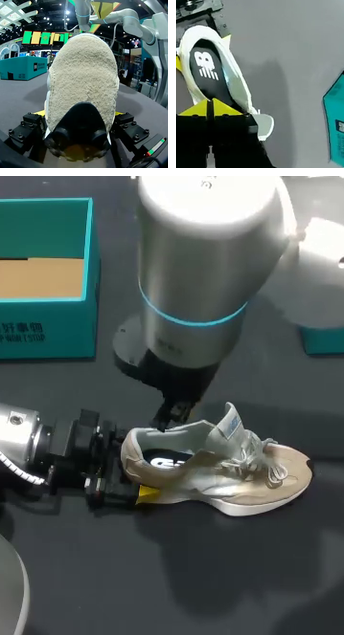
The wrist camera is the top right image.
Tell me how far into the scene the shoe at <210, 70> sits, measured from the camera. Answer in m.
0.258 metres.
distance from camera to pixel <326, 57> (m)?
0.448 metres.
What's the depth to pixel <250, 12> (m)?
0.316 metres.
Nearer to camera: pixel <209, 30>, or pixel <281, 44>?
Pixel <209, 30>.
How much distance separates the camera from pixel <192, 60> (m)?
0.240 metres.
